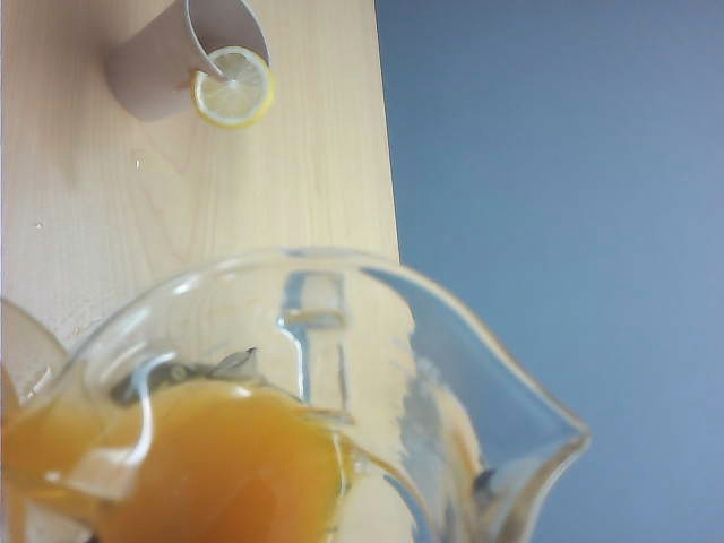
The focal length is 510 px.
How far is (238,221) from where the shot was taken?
1.462 ft

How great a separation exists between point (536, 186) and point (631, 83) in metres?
0.16

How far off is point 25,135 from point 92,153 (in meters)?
0.04

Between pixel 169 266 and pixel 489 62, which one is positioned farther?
pixel 489 62

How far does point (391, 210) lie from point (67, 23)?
458 mm

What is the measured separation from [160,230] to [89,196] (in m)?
0.05

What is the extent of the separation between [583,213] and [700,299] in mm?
156

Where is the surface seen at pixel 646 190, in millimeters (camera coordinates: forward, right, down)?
(597, 321, -91)

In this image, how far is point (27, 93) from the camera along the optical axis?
0.31 m

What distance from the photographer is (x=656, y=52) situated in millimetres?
616

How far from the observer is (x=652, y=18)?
0.62 meters

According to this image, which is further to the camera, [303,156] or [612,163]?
[612,163]

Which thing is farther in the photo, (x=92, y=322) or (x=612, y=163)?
(x=612, y=163)

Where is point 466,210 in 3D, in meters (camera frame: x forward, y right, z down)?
(0.697, 0.133, -0.080)

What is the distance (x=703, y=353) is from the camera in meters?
0.55

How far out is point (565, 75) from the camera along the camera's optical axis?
661mm

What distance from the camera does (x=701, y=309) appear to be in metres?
0.56

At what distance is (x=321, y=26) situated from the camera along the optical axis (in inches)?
25.76

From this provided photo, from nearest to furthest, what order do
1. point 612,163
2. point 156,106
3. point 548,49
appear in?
point 156,106 < point 612,163 < point 548,49

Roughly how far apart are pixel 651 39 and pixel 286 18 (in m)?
0.43

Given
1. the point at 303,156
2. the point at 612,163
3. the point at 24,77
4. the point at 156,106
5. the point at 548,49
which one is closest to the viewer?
the point at 24,77

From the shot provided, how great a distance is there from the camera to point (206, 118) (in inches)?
12.70

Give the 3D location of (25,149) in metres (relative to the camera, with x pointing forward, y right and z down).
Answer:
(0.300, -0.199, -0.070)
